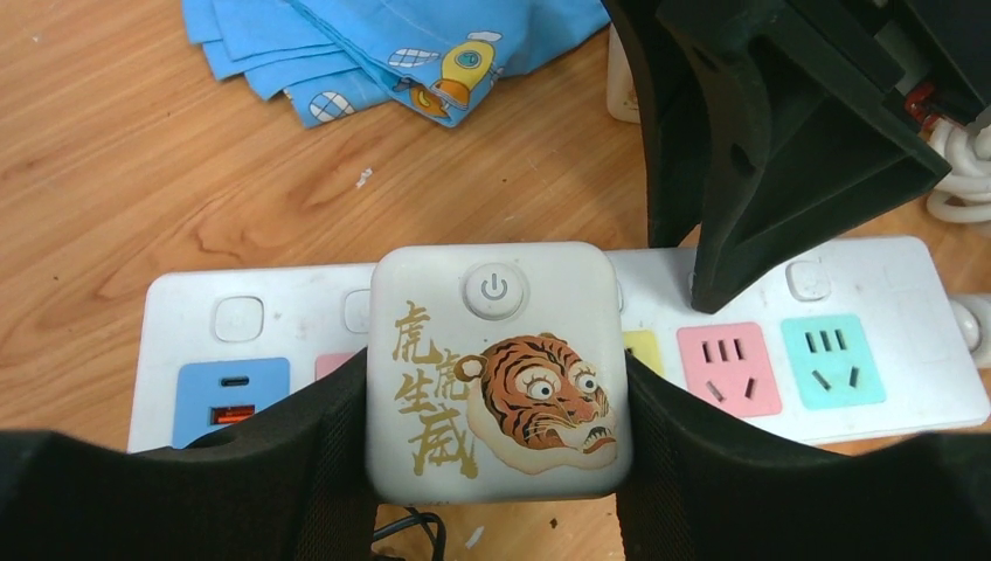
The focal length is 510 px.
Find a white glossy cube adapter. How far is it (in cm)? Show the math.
Position in the image: (497, 414)
Opposite edges: (493, 244), (500, 501)
Size in the image = sqrt((500 - 493)^2 + (501 - 244)^2) = 257 px
Actual size ≈ 5.5 cm
Depth = focal length * actual size / size in the image = 510 * 5.5 / 257 = 10.9 cm
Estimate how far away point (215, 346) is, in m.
0.16
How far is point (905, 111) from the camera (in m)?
0.13
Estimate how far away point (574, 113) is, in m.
0.25
